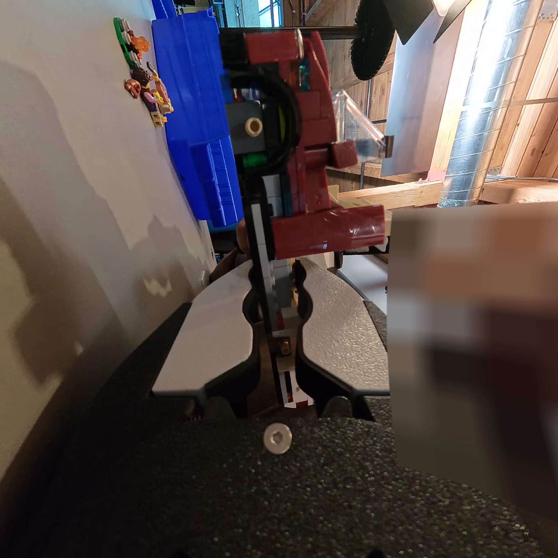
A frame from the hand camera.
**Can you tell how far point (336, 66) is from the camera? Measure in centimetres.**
I'd say 424.0 cm.

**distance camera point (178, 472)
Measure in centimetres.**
The camera is 4.5 cm from point (178, 472).

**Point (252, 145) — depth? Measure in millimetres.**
Roughly 84 mm.

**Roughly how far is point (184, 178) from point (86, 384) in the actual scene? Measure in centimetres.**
About 35.3 cm, straight-line.

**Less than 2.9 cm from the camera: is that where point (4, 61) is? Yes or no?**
no

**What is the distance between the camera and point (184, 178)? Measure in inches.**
Point (184, 178) sits about 14.3 in away.

